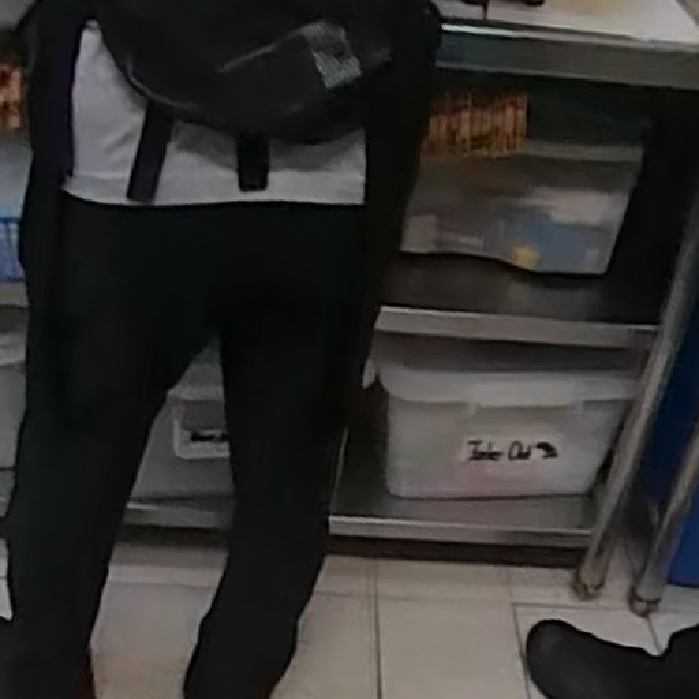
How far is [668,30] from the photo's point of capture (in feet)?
3.418

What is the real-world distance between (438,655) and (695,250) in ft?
2.147

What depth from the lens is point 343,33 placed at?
760mm

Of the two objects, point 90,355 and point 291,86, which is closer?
point 291,86

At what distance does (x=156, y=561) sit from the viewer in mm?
1512

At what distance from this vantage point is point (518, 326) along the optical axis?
128.5 cm

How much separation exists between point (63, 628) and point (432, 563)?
56.8cm

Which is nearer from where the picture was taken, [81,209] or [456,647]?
[81,209]

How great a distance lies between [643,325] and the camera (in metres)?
1.292

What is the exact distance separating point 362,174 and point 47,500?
0.600 m

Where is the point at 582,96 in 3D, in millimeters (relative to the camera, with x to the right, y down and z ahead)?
(257, -280, 1131)

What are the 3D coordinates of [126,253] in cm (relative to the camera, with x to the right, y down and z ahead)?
(-20.2, -8.7, 93.6)

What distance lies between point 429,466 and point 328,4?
85.4cm

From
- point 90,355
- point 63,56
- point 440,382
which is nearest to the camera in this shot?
point 63,56

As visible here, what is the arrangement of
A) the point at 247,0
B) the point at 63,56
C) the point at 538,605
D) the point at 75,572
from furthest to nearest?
the point at 538,605
the point at 75,572
the point at 63,56
the point at 247,0

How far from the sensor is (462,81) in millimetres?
1041

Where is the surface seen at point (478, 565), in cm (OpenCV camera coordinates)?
(20.0, 33.6, 157.4)

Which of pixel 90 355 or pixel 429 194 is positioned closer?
pixel 90 355

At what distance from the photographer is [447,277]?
1.321 m

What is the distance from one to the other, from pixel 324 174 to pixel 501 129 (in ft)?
1.121

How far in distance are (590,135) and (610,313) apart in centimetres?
24.8

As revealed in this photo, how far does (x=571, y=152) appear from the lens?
121.7 cm

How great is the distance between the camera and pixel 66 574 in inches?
48.38
